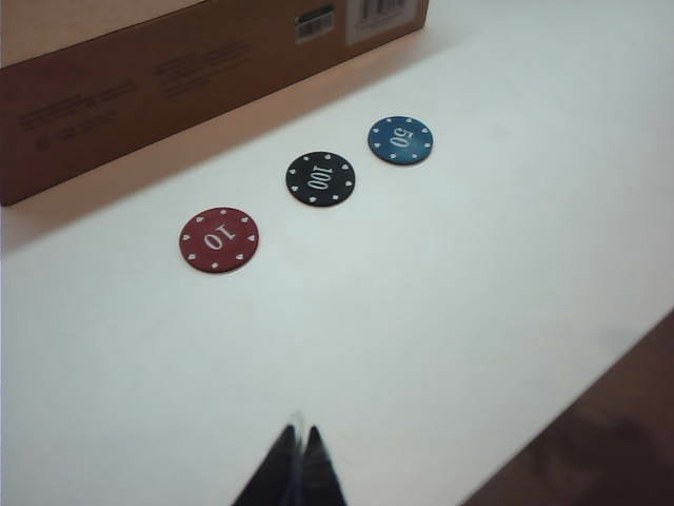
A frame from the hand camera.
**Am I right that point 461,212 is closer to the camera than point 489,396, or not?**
no

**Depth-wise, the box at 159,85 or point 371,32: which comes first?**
the box at 159,85

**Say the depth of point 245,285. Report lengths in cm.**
22.6 centimetres

